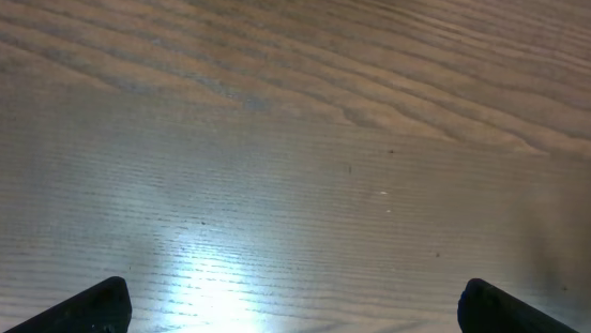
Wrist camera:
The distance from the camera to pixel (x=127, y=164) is 9.9 inches.
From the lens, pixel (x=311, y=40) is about 10.1 inches away.
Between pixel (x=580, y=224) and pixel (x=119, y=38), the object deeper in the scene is pixel (x=580, y=224).
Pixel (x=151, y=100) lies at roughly 9.7 inches from the camera.
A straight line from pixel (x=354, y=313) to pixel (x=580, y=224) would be 9.8 inches long.
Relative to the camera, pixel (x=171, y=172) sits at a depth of 10.2 inches.
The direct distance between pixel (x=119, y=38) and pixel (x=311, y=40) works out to 5.2 inches.
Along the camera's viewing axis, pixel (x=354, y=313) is 12.6 inches out.
